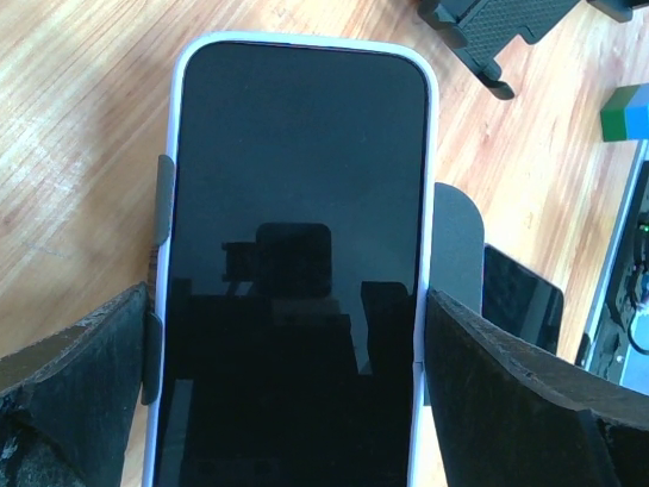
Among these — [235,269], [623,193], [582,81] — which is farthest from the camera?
[623,193]

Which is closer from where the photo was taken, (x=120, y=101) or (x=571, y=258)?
(x=120, y=101)

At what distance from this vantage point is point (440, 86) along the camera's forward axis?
288 mm

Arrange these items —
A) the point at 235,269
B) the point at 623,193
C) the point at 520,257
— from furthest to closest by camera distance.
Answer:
the point at 623,193 → the point at 520,257 → the point at 235,269

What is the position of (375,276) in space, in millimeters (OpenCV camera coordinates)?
(13, 9, 139)

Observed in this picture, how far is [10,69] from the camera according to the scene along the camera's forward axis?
131 millimetres

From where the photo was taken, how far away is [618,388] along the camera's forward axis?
0.272 ft

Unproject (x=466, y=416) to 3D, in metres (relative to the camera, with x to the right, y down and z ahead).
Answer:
(0.029, 0.036, 0.108)

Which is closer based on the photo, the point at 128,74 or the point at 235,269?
the point at 235,269

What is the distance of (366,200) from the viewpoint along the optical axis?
139mm

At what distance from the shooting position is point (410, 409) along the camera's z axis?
0.141 m

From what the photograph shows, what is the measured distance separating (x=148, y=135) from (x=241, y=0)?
64 millimetres

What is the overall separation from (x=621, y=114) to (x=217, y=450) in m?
0.489

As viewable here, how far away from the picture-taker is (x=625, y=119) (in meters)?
0.483

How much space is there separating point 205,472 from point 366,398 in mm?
47

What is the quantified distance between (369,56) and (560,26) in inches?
13.43

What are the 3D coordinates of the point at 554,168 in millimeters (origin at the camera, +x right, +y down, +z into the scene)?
(181, -60, 418)

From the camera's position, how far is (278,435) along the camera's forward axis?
0.137m

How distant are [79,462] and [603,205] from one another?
53.7 cm

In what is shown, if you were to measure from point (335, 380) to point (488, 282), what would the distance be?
0.218m

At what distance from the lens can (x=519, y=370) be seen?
0.297 feet

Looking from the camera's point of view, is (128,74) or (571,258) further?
(571,258)

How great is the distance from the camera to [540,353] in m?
0.101
